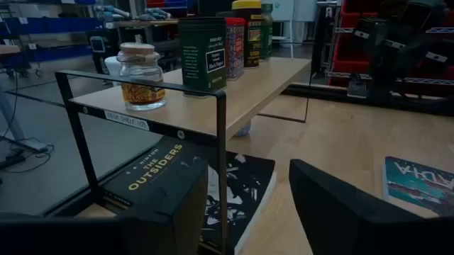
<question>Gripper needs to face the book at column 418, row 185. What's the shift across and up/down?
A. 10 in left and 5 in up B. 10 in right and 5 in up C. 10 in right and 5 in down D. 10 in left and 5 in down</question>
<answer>C</answer>
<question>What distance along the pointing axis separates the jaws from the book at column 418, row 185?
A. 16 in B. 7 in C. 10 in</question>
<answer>B</answer>
